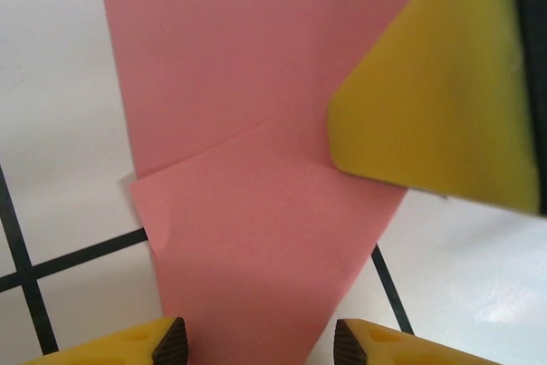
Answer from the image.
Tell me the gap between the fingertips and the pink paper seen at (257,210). 3.8 centimetres
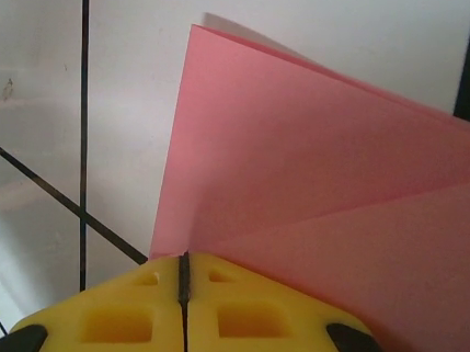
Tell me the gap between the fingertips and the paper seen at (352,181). 4.4 centimetres
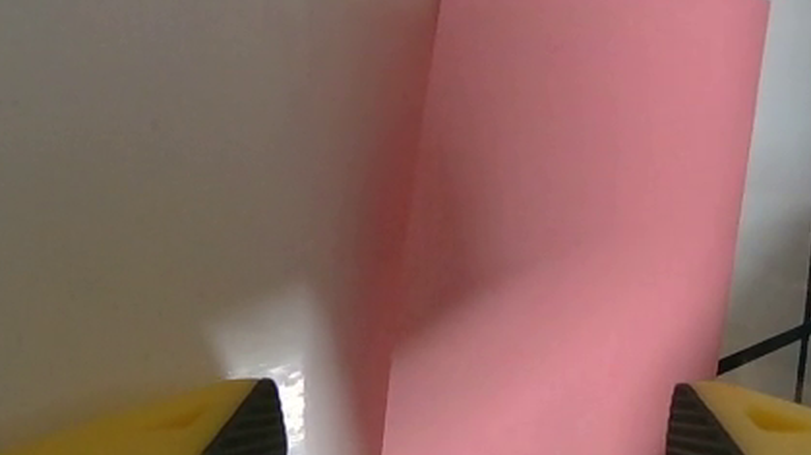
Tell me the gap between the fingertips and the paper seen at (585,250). 4.6 centimetres
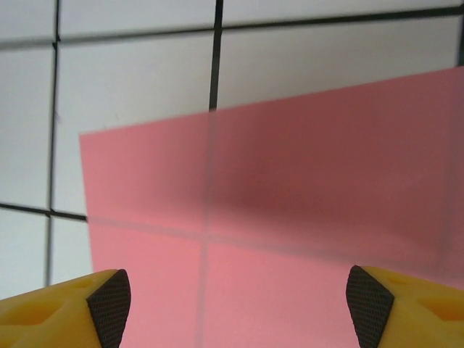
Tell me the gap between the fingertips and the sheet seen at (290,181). 5.3 centimetres
